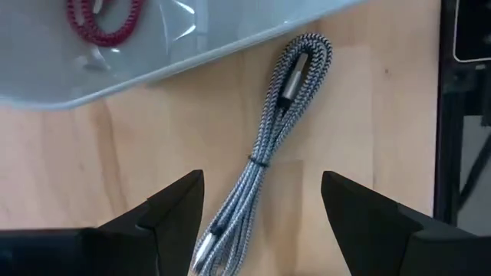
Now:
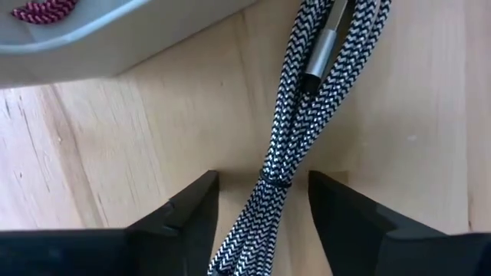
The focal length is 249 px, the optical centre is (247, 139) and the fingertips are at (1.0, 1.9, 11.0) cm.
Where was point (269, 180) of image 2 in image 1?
[256, 162]
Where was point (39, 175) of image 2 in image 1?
[77, 156]
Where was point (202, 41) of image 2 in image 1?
[214, 67]
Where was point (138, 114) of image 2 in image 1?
[163, 114]
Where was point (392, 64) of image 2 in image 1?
[333, 90]
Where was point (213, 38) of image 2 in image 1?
[222, 66]
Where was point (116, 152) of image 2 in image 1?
[143, 139]
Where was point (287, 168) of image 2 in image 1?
[268, 154]
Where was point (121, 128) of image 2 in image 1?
[149, 123]
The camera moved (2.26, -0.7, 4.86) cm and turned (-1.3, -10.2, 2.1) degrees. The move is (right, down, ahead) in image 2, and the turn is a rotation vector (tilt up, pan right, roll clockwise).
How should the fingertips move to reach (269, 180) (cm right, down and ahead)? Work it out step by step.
Same point in image 1: (256, 162)
Lens distortion: small
Without the rotation = (256, 162) rotated by (1.3, 10.2, -2.1) degrees = (302, 156)
Disparity in x = 302 - 269 = 33 px
Pixels from centre = 302 - 247 = 55 px
Depth = (focal length * move right - pixels from centre * move ahead) / disparity = (249 * 2.26 - 55 * 4.86) / 33 = (562.74 - 267.3) / 33 = 295.44 / 33 = 9.0 cm
Right of the camera = (x - centre x) * depth / focal length = (269 - 247) * 9.0 / 249 = 0.8 cm
Down from the camera = (y - centre y) * depth / focal length = (180 - 139) * 9.0 / 249 = 1.5 cm
Offset = (right, down, depth) - fingertips = (0.8, 1.5, 9.0) - (1.0, 1.9, 11.0) = (-0.2, -0.4, -2.0) cm
Between the fingers? maybe
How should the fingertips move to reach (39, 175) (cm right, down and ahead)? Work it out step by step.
Same point in image 1: (77, 156)
Lens distortion: small
Without the rotation = (77, 156) rotated by (1.3, 10.2, -2.1) degrees = (136, 154)
Disparity in x = 136 - 39 = 97 px
Pixels from centre = 136 - 247 = -111 px
Depth = (focal length * move right - pixels from centre * move ahead) / disparity = (249 * 2.26 - (-111) * 4.86) / 97 = (562.74 - (-539.46)) / 97 = 1102.2 / 97 = 11.4 cm
Right of the camera ≈ -9.7 cm
Down from the camera ≈ 1.7 cm
Offset = (right, down, depth) - fingertips = (-9.7, 1.7, 11.4) - (1.0, 1.9, 11.0) = (-10.7, -0.2, 0.4) cm
Between the fingers? no
